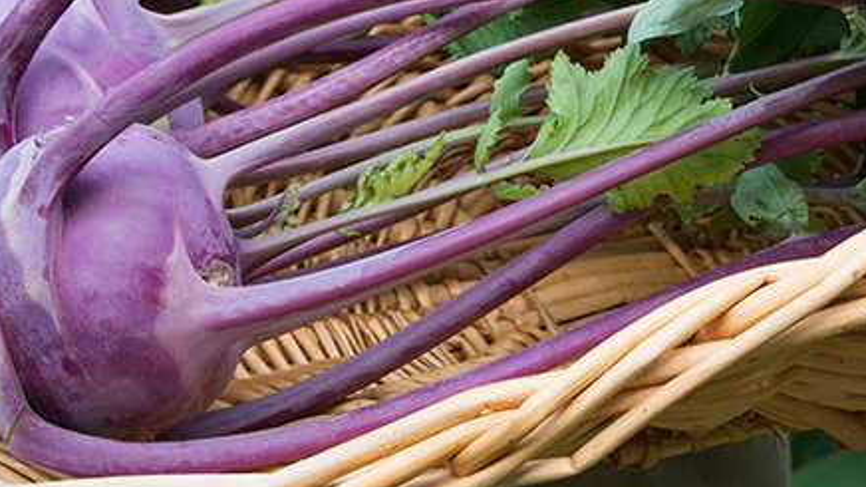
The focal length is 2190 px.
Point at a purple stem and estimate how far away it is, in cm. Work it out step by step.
Location: (350, 422)
Endpoints: (22, 458), (857, 231)
Size in pixels = sqrt((857 - 22)^2 + (458 - 231)^2) = 865 px
True size ≈ 21.6 cm
Distance = focal length * true size / size in pixels = 2190 * 21.6 / 865 = 54.7 cm
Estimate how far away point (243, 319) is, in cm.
55.7
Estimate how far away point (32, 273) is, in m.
0.54
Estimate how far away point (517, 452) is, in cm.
51.0
